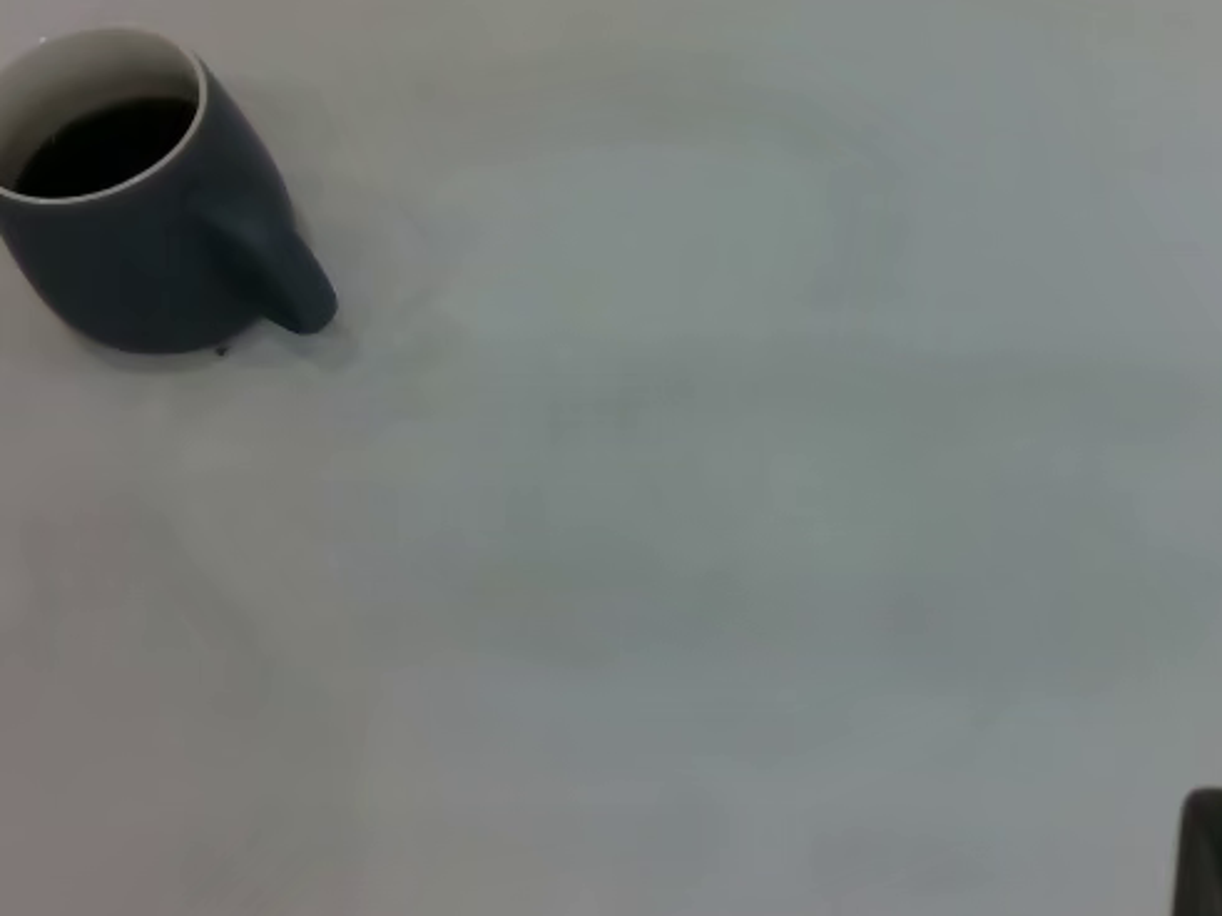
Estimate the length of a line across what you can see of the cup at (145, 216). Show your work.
Actual span ≈ 11.2 cm
Opposite edges: (63, 38), (206, 347)
Apparent span = √((206 − 63)² + (347 − 38)²) = 340 px
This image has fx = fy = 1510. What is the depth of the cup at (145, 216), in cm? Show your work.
Distance = focal length × actual span / apparent span = 1510 × 11.2 / 340 = 49.7 cm
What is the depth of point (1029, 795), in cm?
46.8
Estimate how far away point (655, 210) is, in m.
0.573
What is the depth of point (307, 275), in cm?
52.9
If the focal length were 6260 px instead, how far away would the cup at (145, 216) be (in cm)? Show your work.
Distance = focal length × actual span / apparent span = 6260 × 11.2 / 340 = 206.2 cm
